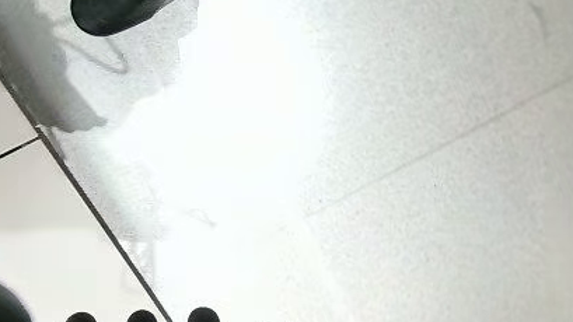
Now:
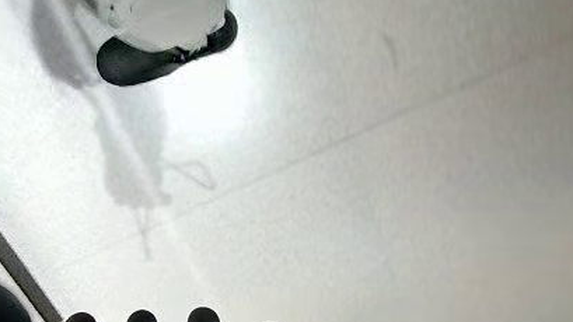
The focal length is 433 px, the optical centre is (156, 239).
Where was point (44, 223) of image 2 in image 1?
[166, 232]
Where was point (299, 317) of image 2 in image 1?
[442, 321]
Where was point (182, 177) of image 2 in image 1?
[314, 172]
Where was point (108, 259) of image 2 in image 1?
[232, 267]
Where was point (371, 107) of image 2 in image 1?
[522, 81]
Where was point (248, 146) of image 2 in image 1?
[386, 133]
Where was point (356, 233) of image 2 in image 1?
[507, 221]
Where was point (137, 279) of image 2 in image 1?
[263, 287]
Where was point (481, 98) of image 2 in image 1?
out of view
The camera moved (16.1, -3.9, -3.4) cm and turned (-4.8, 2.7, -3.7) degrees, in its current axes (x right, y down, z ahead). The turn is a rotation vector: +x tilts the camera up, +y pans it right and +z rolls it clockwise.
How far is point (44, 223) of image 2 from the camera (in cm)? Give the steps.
Same point in image 1: (166, 232)
Lens distortion: small
Corrected for the turn = (166, 232) rotated by (4.8, -2.7, 3.7) degrees = (147, 196)
Shift in x = 147 − 44 = 103 px
Pixels from centre = 147 − 156 = -9 px
Depth = (focal length × move right − pixels from centre × move ahead) ÷ shift = (433 × 16.1 − (-9) × (-3.4)) ÷ 103 = (6971.3 − 30.6) ÷ 103 = 6940.7 ÷ 103 = 67.4 cm
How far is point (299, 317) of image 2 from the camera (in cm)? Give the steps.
Same point in image 1: (442, 321)
Lens distortion: too large to triangulate
Estimated depth ≈ 76.7 cm
